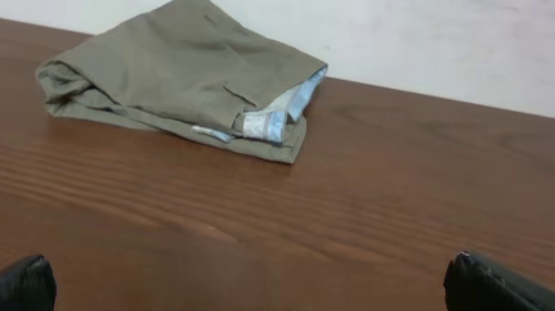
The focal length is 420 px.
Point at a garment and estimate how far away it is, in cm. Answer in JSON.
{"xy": [178, 73], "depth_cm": 48.4}
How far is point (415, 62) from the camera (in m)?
0.584
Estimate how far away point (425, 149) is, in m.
0.474
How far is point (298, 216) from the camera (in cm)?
35.4
